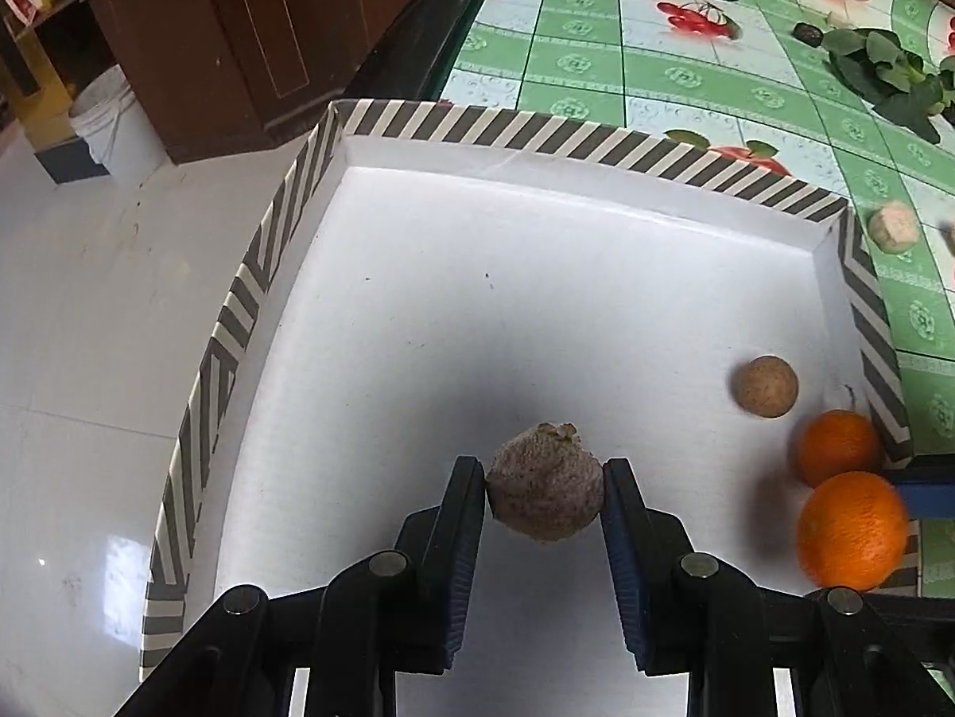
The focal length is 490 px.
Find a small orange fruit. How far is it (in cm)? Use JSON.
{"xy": [852, 525], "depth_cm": 10.0}
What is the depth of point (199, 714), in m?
0.041
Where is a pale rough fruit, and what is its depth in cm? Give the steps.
Pixel: (543, 482)
Edges: (497, 518), (590, 453)
Apparent size = sqrt((590 - 497)^2 + (518 - 453)^2) = 113 px
Actual size: about 2.7 cm
Depth = focal length * actual size / apparent size = 490 * 2.7 / 113 = 11.7 cm
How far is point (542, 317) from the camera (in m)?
0.175
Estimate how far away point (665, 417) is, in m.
0.165
